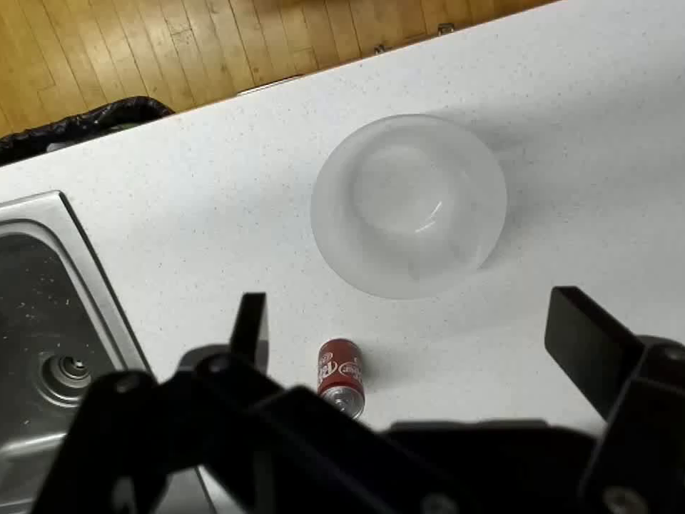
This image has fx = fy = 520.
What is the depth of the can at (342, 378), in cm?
61.2
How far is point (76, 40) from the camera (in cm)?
135.9
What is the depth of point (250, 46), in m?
1.358
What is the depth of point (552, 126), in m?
0.580
